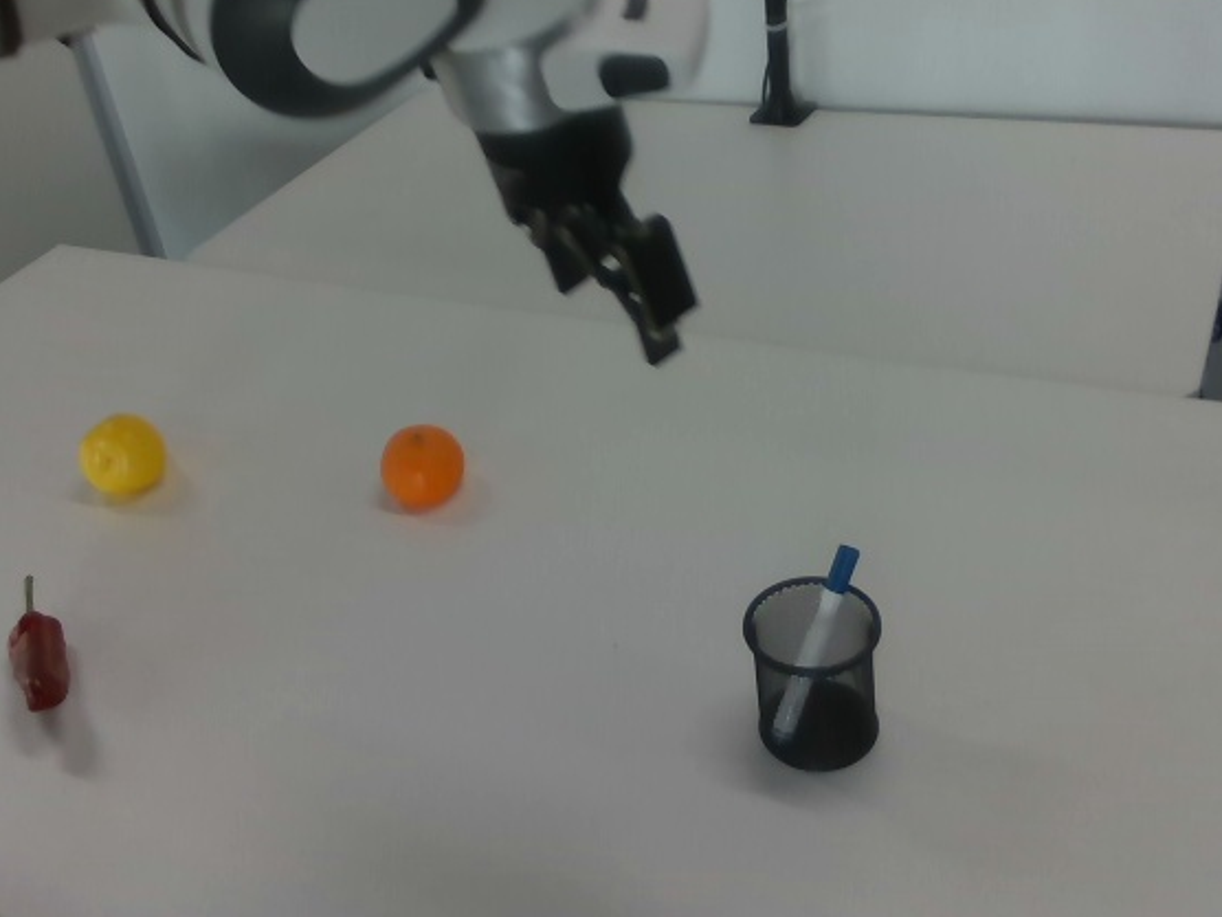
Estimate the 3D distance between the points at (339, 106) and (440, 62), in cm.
7.3
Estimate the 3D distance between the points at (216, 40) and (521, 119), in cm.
14.9
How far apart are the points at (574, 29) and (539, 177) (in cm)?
8.0
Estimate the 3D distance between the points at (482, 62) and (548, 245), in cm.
19.0
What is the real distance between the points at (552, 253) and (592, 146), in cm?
13.7
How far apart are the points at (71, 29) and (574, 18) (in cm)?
22.3
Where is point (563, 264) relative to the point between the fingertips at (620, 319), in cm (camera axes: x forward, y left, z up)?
1.2, 3.3, 3.3
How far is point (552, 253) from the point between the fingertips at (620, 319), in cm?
5.5
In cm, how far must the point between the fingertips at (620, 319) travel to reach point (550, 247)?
5.8
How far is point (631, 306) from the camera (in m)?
0.696
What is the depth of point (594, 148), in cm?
64.2
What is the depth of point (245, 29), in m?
0.508
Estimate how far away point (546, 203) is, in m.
0.657
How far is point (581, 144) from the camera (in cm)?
63.7
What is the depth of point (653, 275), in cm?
66.2
